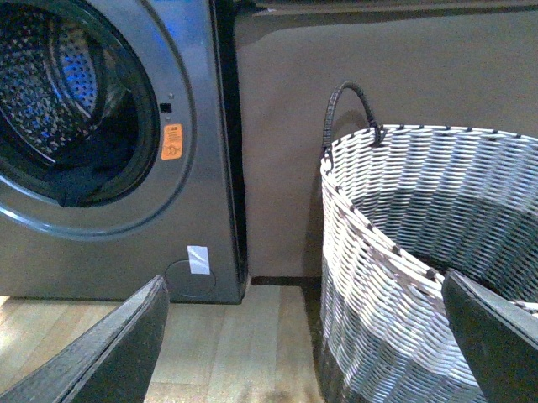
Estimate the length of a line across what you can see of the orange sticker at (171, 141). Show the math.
Real span: about 6.2 cm
Endpoints: (171, 159), (173, 124)
Apparent span = sqrt((173 - 171)^2 + (159 - 124)^2) = 35 px
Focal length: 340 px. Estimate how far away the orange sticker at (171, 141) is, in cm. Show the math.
Distance from the camera = focal length * real span / apparent span = 340 * 6.2 / 35 = 60.2 cm
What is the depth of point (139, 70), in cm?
51.5
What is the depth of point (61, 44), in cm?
72.2
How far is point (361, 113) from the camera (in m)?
0.53
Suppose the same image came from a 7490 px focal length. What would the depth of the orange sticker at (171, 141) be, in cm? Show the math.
Distance from the camera = focal length * real span / apparent span = 7490 * 6.2 / 35 = 1326.8 cm
